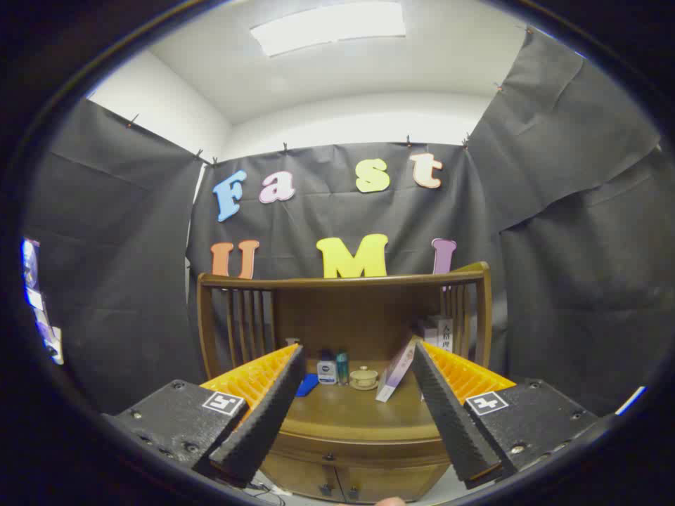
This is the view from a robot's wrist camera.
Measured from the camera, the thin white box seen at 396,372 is 19.2 inches away.
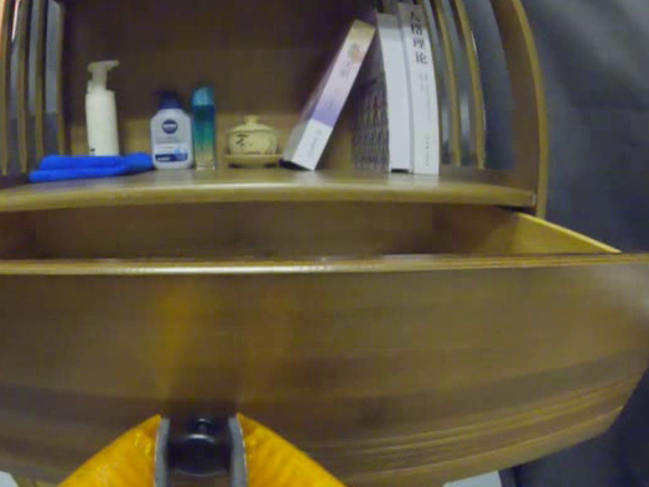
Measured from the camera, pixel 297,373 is 5.3 inches away.
